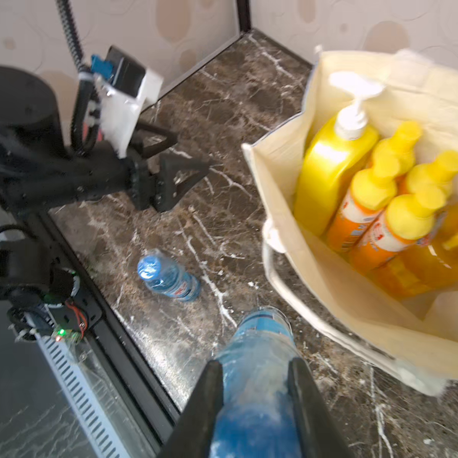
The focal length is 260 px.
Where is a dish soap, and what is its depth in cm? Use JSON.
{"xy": [405, 221], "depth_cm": 30.2}
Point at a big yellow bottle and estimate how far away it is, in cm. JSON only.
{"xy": [337, 153], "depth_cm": 33.4}
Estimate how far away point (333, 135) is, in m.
0.334
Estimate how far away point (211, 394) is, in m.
0.068
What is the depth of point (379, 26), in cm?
54.1
